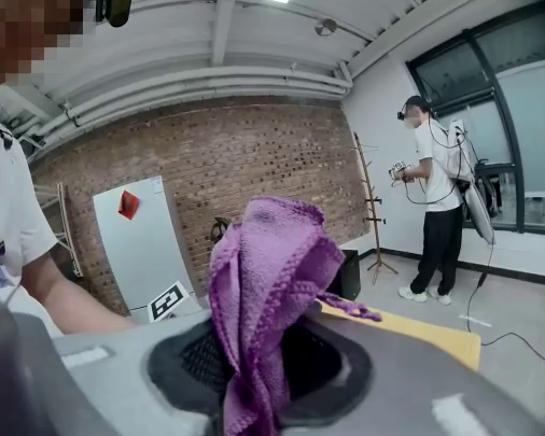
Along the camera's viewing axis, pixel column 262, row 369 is 6cm out.
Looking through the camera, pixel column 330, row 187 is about 214cm away.
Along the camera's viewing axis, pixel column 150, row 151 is 136cm out.
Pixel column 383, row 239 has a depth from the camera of 218cm.
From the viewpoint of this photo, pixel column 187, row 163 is 150cm away.
